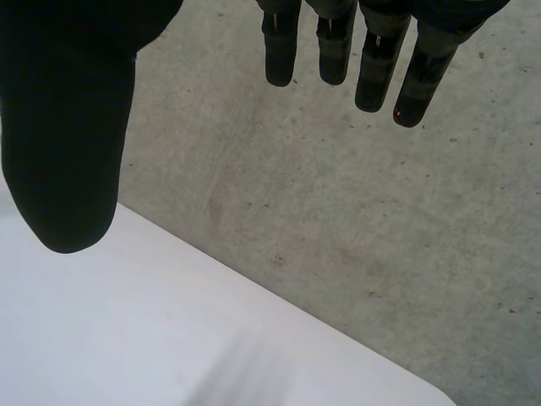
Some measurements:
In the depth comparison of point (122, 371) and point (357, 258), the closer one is point (122, 371).
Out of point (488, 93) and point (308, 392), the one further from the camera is point (488, 93).
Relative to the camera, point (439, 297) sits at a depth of 0.649 m.
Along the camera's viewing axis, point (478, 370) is 0.645 m out.
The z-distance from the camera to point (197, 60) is 0.728 m.
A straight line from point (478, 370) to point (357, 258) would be 0.314 m long.
